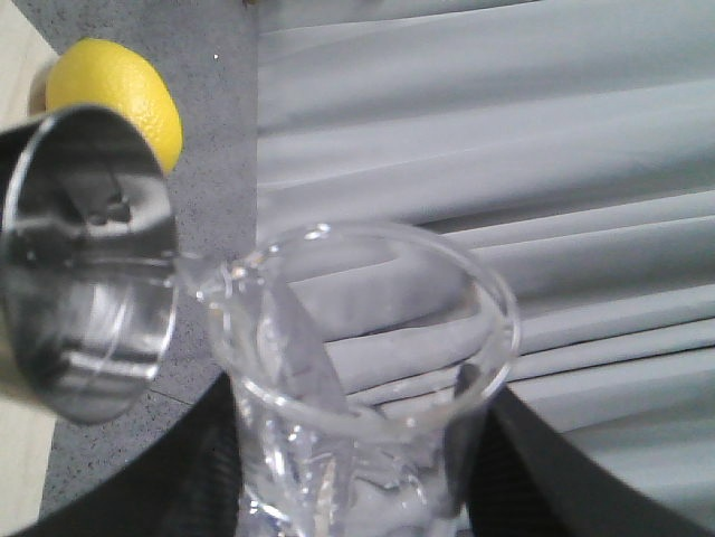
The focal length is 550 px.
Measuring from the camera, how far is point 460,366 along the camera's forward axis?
0.391ft

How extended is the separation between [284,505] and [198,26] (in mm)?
626

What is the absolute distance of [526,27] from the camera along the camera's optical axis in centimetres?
73.3

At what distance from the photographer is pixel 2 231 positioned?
75 millimetres

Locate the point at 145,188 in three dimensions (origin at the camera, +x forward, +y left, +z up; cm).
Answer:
(9.8, 3.9, 1.2)

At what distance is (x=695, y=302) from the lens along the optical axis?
0.544 metres

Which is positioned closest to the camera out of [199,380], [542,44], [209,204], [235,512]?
[235,512]

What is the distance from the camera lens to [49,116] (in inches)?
3.14

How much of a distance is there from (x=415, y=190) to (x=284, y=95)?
25.6 centimetres

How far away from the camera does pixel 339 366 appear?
12.2 cm

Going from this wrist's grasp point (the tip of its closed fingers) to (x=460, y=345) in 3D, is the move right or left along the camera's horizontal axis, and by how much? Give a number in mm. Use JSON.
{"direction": "right", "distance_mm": 22}

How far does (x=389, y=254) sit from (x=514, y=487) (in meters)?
0.066

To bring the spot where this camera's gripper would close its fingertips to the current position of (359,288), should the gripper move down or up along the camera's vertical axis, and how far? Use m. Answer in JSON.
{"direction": "up", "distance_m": 0.024}

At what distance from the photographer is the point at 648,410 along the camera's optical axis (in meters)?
0.534

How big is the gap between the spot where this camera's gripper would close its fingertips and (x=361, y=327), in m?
0.022

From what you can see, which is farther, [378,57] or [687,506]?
[378,57]

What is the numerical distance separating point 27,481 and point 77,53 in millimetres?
210

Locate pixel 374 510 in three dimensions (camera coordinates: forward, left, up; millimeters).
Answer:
(69, -2, -32)

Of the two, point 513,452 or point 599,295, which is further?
point 599,295

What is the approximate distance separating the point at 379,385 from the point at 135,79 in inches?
9.48

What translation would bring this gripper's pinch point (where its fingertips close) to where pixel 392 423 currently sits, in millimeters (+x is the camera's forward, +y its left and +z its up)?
(-54, -3, 13)

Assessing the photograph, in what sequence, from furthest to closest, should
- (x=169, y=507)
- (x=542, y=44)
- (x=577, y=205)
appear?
(x=542, y=44)
(x=577, y=205)
(x=169, y=507)

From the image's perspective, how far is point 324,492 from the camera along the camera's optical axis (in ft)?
0.220

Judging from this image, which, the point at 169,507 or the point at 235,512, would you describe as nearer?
the point at 169,507

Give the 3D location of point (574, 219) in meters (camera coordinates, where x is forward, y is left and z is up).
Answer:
(0.604, -0.234, 0.040)

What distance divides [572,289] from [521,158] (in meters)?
0.165

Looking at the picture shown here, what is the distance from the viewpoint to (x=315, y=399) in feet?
0.328
